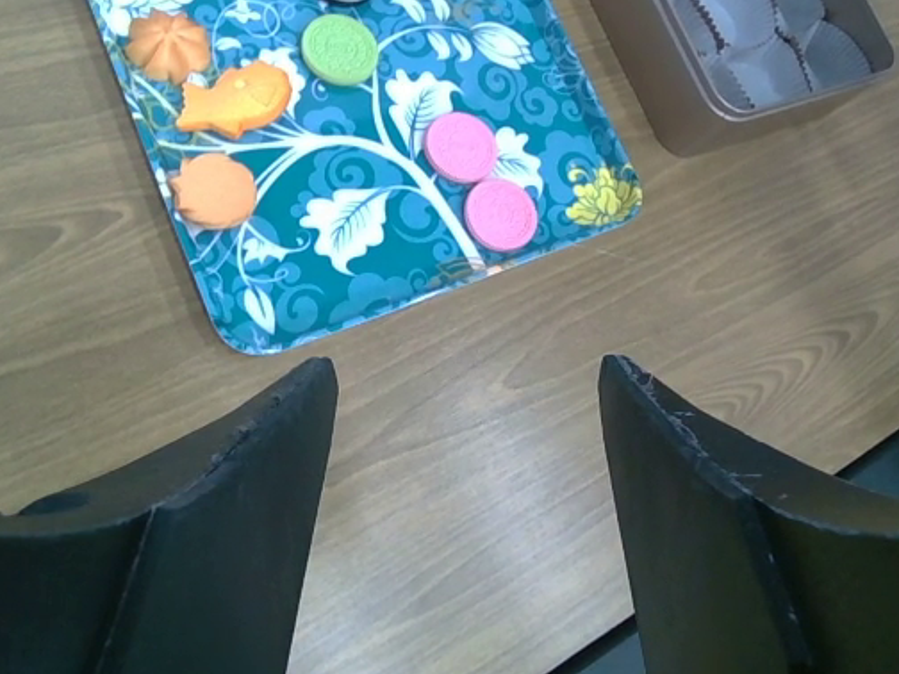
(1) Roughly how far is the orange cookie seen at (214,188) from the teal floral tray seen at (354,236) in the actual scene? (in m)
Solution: 0.075
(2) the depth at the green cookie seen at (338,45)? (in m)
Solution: 0.399
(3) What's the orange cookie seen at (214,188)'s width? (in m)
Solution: 0.039
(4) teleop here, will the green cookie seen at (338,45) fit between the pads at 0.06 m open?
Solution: Yes
